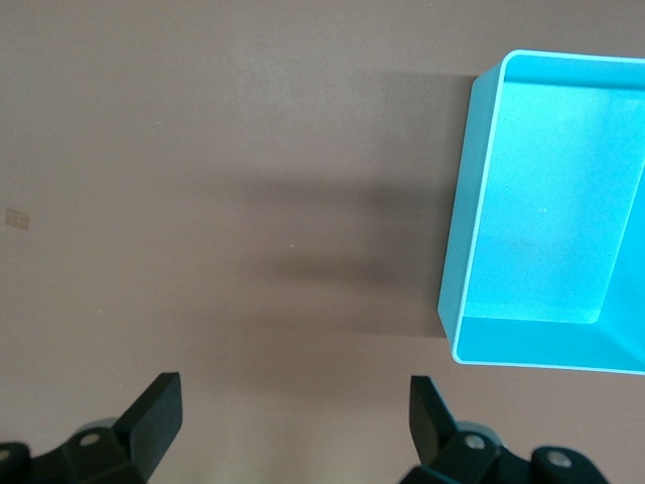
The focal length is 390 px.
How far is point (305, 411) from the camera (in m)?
0.570
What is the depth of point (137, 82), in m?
0.450
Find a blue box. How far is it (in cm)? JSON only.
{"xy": [542, 286], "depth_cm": 51.4}
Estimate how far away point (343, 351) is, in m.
0.543
